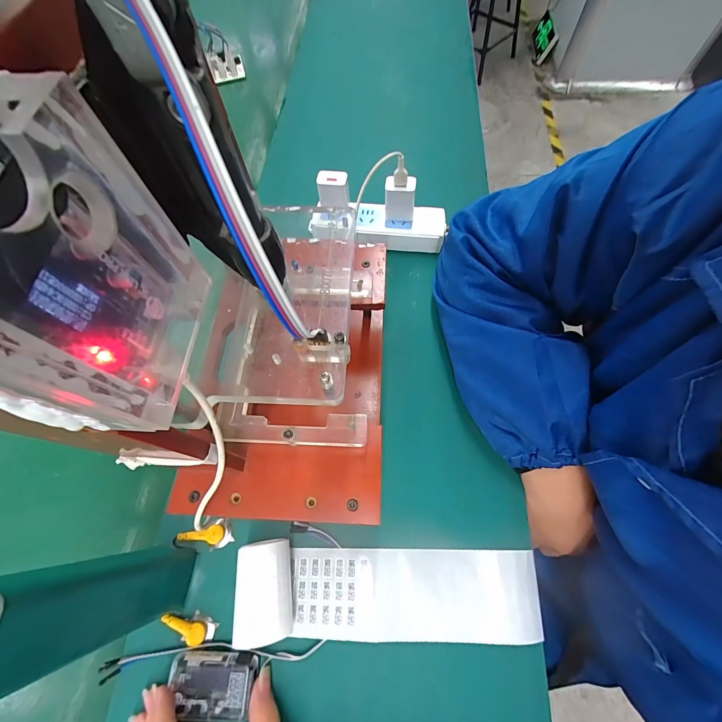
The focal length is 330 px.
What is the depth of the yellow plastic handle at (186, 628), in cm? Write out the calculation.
Edges: (160, 619), (207, 630)
Real size ≈ 4.1 cm
Apparent size = √((207 - 160)² + (630 - 619)²) = 48 px
Distance from the camera = focal length · real size / apparent size = 330 · 4.1 / 48 = 28.2 cm
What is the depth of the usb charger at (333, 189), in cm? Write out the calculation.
Edges: (333, 170), (333, 208)
Real size ≈ 4.7 cm
Apparent size = 208 - 170 = 38 px
Distance from the camera = focal length · real size / apparent size = 330 · 4.7 / 38 = 40.8 cm
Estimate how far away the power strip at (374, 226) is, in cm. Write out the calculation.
Edges: (310, 220), (446, 230)
Real size ≈ 18.1 cm
Apparent size = √((446 - 310)² + (230 - 220)²) = 136 px
Distance from the camera = focal length · real size / apparent size = 330 · 18.1 / 136 = 43.9 cm
